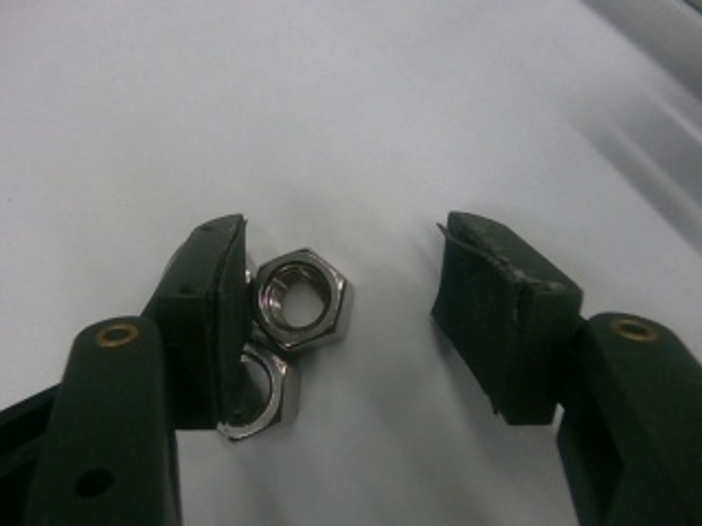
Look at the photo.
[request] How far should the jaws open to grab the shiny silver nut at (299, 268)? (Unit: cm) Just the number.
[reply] 2.1
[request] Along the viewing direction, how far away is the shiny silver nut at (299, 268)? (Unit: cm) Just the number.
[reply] 10.5
